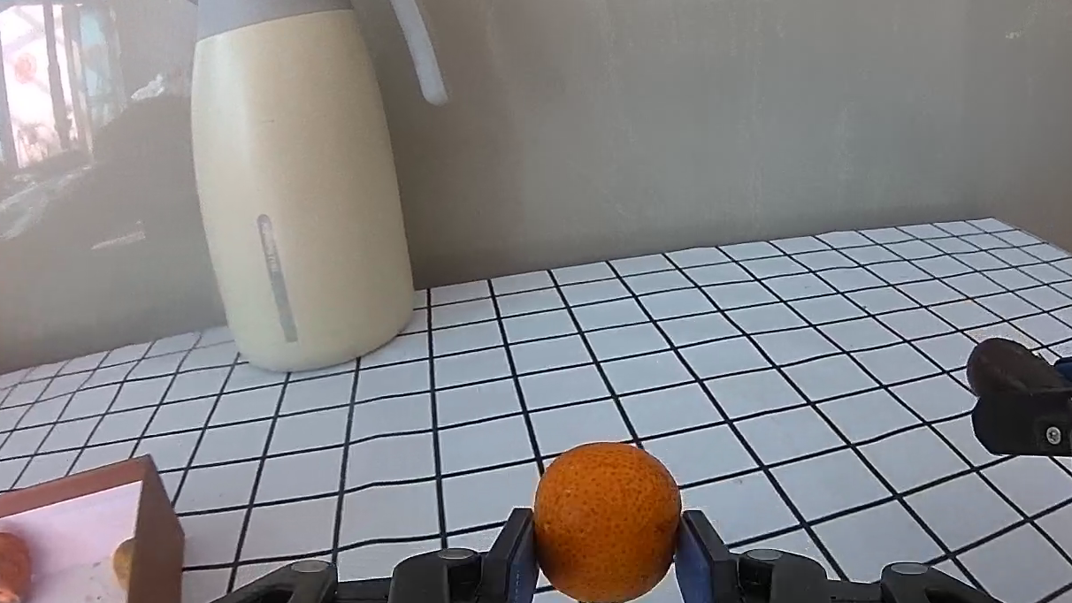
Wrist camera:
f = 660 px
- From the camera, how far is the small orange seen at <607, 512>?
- The small orange seen at <607, 512> sits about 5 in away.
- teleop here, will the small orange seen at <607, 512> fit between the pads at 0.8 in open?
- No.
